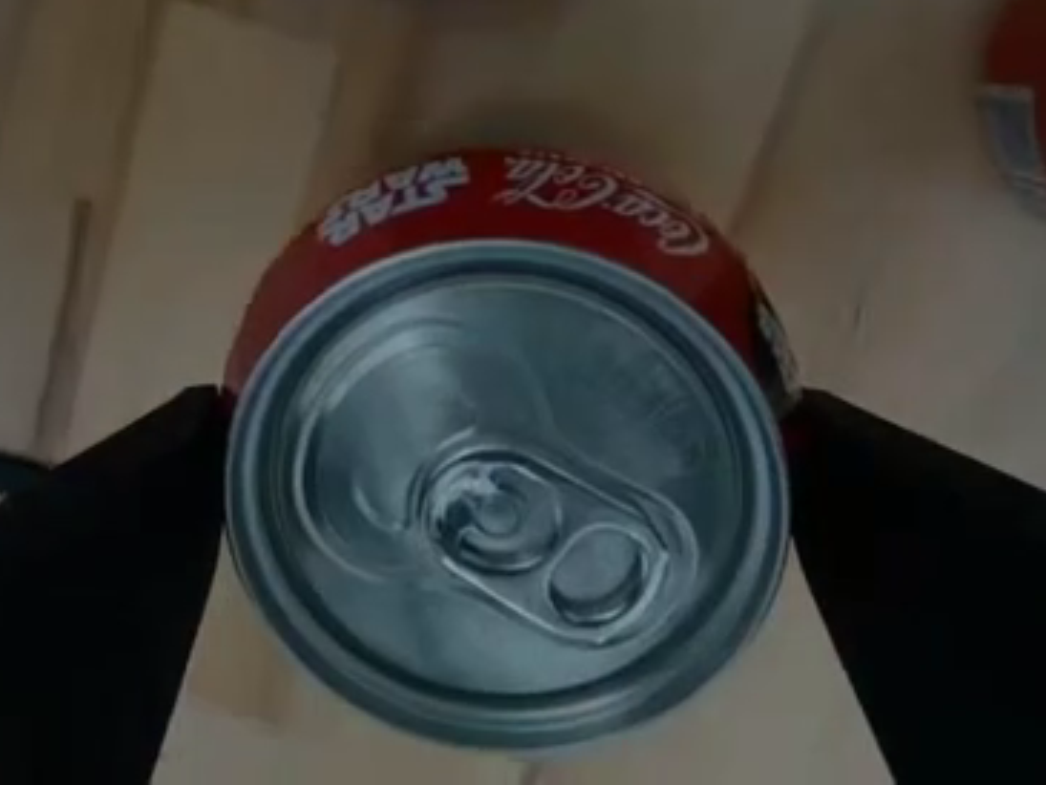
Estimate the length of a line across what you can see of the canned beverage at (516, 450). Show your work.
Real span ~ 5.3 cm
Edge pixels: (233, 437), (779, 463)
Apparent span = sqrt((779 - 233)**2 + (463 - 437)**2) = 547 px
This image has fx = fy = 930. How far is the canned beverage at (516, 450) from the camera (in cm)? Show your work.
Distance = focal length * real span / apparent span = 930 * 5.3 / 547 = 9.0 cm
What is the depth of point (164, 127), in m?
0.210
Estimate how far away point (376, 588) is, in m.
0.093
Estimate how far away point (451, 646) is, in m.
0.094
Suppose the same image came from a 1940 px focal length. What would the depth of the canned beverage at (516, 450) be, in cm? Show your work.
Distance = focal length * real span / apparent span = 1940 * 5.3 / 547 = 18.8 cm
